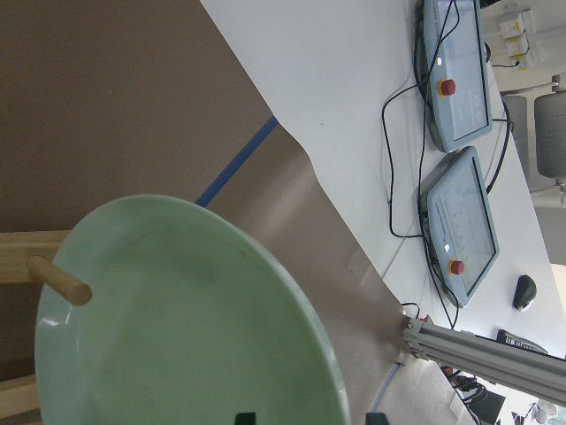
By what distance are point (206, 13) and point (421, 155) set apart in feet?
1.828

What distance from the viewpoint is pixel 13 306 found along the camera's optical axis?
0.282 metres

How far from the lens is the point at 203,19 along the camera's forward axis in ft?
1.190

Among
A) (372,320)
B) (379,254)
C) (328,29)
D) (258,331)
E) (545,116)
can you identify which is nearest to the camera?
(258,331)

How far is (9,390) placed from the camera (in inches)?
10.32

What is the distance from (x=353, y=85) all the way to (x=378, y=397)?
471mm

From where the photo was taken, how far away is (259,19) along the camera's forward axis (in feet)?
1.730

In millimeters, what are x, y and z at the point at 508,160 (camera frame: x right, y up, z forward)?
(593, 141, 1081)

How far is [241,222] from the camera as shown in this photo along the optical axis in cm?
40.4

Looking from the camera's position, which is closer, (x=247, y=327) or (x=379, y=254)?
(x=247, y=327)

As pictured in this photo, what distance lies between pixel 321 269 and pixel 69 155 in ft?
0.960

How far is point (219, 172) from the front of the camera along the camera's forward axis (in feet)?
1.261

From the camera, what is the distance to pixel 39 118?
286 mm

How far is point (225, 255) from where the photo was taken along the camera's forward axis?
0.178 metres

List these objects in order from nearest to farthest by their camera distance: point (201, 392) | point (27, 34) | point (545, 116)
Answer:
1. point (201, 392)
2. point (27, 34)
3. point (545, 116)

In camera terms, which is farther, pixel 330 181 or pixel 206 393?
pixel 330 181

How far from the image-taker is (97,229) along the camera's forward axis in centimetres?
19.9

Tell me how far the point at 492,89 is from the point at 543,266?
2.179 ft

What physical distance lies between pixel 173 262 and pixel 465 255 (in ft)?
2.708

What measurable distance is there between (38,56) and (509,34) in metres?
2.322

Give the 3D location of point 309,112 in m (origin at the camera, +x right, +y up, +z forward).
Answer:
(0.039, 0.148, 0.599)

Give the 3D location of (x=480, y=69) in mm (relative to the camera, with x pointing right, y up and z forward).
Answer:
(424, 311, 880)

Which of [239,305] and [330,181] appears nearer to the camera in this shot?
[239,305]
